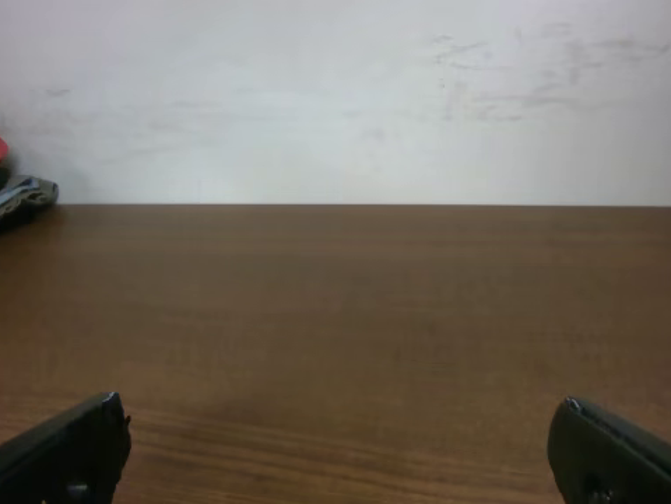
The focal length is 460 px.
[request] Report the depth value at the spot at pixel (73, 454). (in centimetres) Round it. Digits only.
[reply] 8
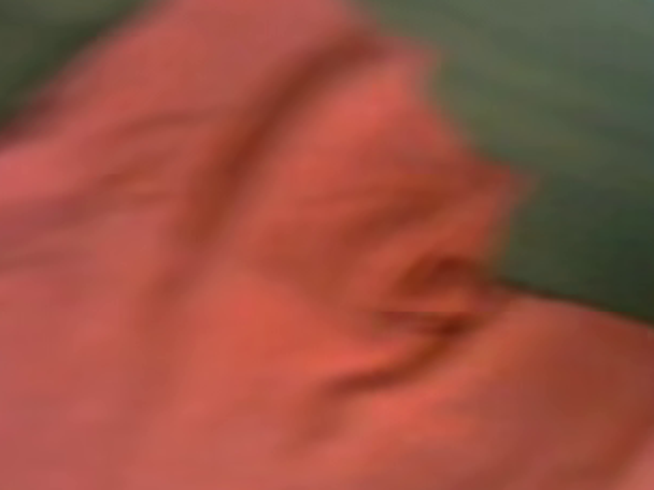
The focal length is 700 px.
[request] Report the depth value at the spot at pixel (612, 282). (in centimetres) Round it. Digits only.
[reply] 36
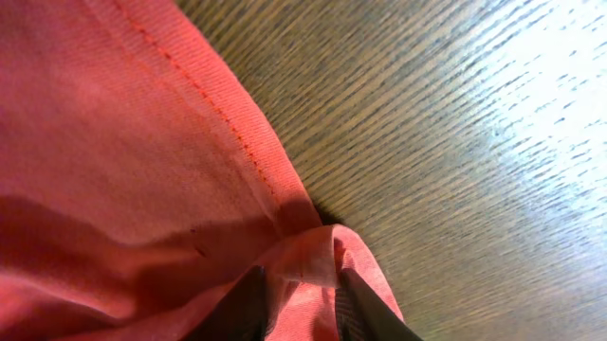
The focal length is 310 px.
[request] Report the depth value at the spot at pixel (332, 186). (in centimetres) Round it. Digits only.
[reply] 9
